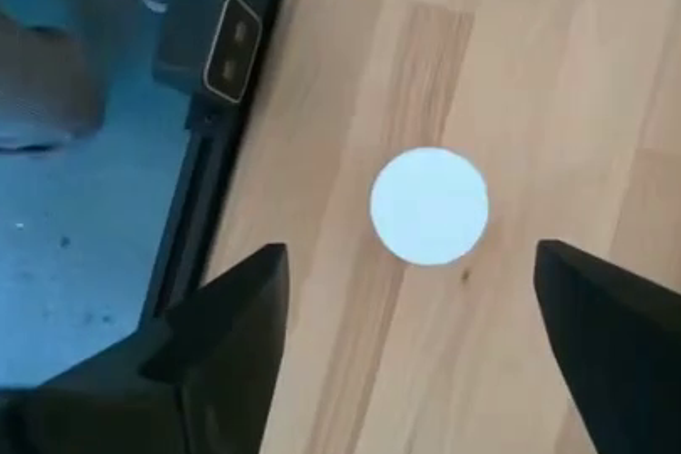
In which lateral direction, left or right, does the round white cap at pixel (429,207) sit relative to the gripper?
Right for the round white cap at pixel (429,207).
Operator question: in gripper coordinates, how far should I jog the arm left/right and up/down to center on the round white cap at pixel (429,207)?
It's 1.4 cm to the right and 3.0 cm down in the gripper's frame.
